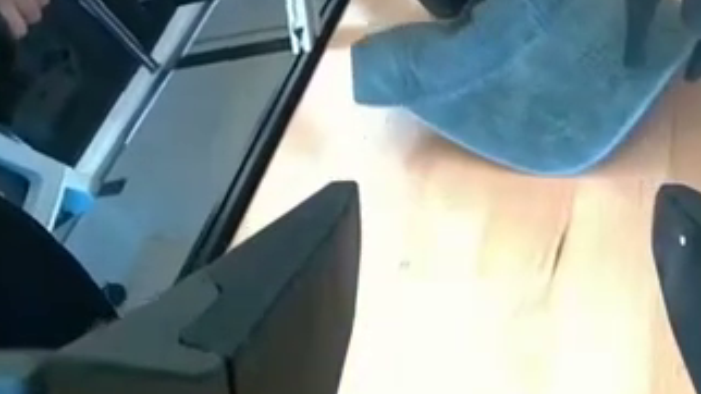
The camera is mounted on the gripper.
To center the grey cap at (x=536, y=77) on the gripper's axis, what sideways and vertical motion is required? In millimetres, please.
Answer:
Go 43 mm to the right and 56 mm down.
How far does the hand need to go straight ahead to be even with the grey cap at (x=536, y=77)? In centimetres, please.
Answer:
26.2 cm from the fingertips.
